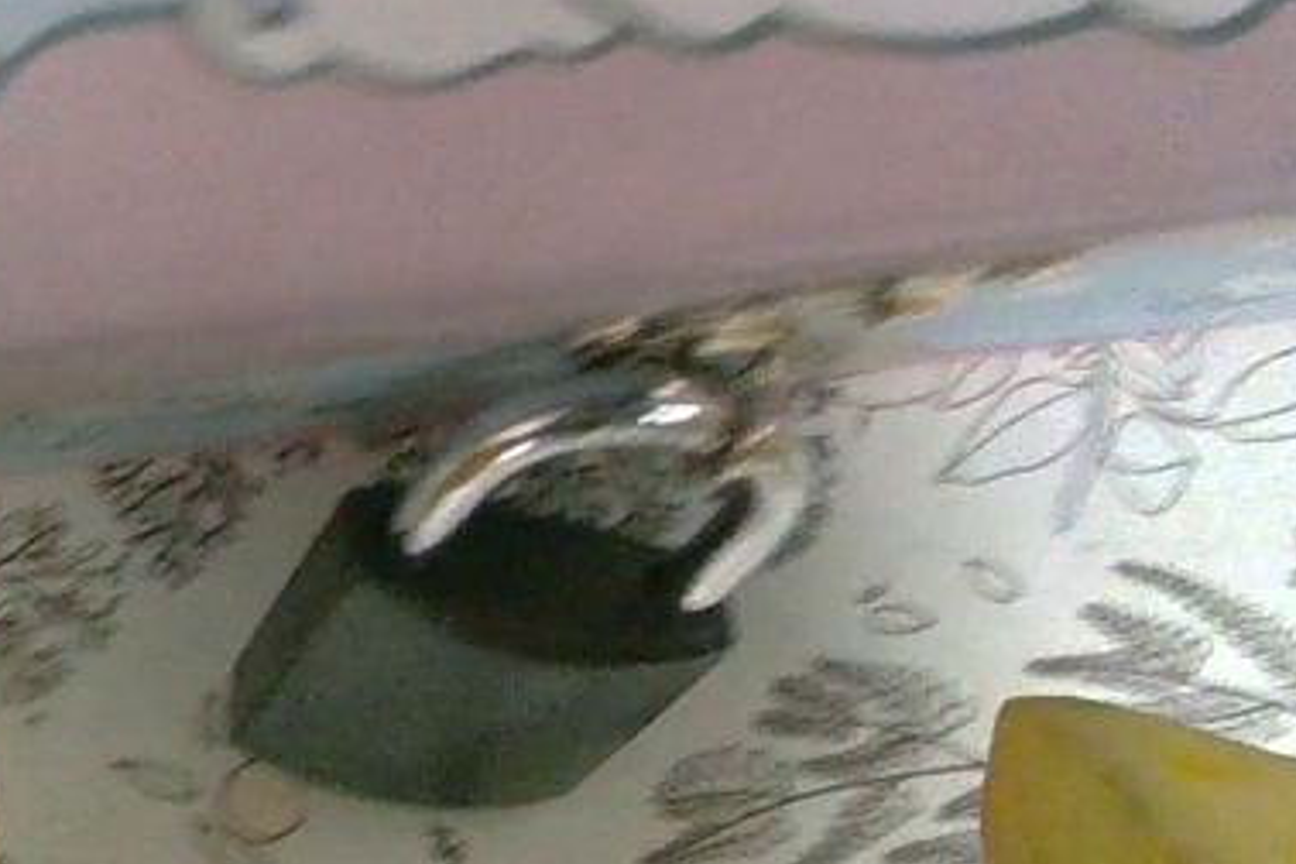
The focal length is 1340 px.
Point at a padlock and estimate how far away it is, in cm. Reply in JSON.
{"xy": [464, 649], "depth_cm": 10.4}
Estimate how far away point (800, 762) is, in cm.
12.4
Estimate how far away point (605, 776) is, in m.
0.122
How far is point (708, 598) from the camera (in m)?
0.118
